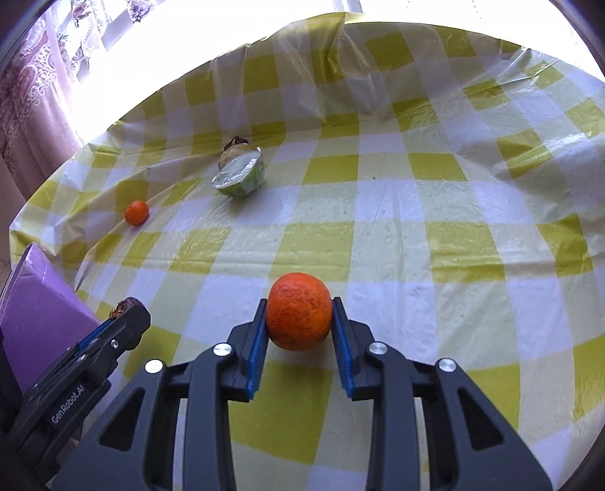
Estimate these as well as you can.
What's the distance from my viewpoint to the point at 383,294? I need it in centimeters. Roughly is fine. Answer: About 13 cm
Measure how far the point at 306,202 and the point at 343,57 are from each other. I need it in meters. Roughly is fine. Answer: About 0.25 m
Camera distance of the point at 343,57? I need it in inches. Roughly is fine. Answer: About 10 in
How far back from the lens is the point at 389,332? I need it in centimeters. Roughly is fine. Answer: About 12 cm
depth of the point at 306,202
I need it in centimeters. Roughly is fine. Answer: About 21 cm
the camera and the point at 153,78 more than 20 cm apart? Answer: Yes
